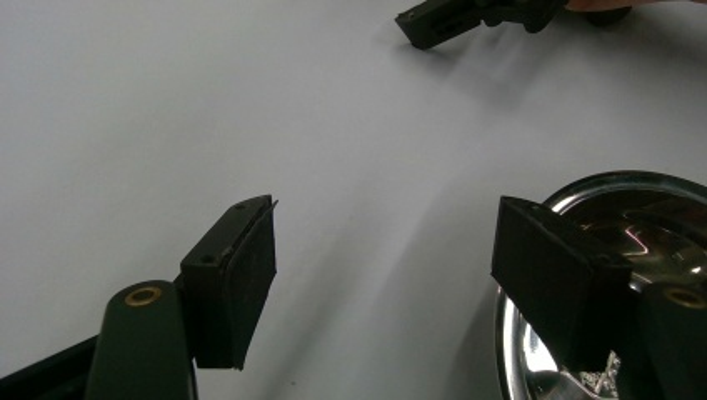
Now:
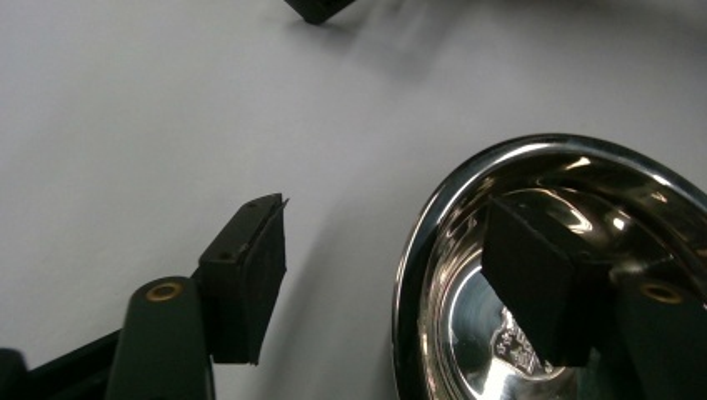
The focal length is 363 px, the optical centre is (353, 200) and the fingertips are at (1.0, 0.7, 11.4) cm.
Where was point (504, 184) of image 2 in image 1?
[589, 214]
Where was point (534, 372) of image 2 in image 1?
[601, 392]
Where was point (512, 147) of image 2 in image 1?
[601, 181]
